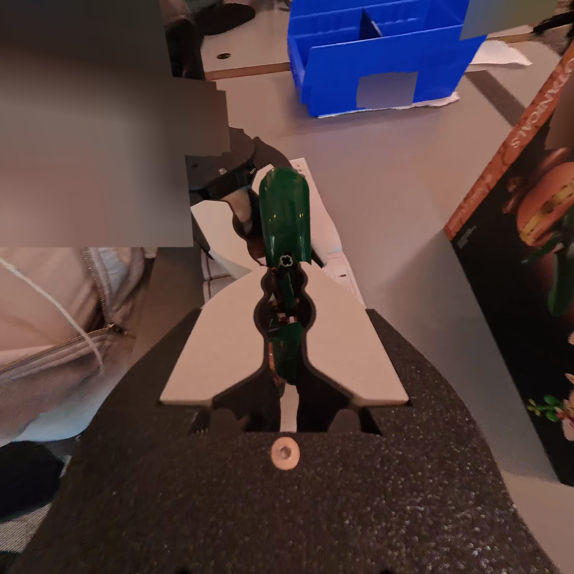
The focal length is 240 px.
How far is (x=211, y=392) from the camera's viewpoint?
65 millimetres

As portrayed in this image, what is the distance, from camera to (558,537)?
17.3cm

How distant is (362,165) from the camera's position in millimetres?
380

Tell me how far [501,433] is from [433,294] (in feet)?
0.440

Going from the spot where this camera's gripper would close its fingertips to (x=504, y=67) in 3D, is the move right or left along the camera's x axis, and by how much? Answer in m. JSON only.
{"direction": "right", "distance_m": 0.439}

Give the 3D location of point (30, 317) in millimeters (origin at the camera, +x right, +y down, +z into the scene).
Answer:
(-238, 29, 223)

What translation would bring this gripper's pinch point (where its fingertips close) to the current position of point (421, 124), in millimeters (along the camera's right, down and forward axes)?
(234, -272, 275)

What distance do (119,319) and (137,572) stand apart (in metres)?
0.326

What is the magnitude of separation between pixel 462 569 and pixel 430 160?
0.455 m

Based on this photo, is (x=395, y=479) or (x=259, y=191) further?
(x=259, y=191)

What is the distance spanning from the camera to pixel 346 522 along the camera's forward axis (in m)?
0.041

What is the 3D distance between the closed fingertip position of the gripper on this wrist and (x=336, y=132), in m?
0.396

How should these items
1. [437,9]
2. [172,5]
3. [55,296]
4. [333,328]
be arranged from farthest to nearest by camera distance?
1. [437,9]
2. [55,296]
3. [172,5]
4. [333,328]

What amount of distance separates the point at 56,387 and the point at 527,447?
436 mm

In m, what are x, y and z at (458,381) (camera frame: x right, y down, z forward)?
(0.161, 0.088, 0.226)

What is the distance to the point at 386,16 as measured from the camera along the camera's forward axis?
0.475 metres

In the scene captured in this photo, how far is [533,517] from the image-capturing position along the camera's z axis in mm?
178

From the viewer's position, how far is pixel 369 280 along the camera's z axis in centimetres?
28.3

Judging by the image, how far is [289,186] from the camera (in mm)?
143

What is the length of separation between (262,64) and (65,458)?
818 mm

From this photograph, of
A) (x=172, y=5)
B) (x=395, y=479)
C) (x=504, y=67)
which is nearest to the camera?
(x=395, y=479)

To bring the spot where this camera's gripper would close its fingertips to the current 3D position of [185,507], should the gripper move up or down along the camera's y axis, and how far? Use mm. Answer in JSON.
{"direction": "down", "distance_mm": 49}

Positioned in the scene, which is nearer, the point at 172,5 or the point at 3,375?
the point at 172,5

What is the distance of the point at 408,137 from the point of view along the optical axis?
1.324 feet

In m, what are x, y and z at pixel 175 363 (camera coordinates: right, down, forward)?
(-0.034, 0.023, 0.072)

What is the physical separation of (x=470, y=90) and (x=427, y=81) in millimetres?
112

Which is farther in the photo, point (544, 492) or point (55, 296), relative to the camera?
point (55, 296)
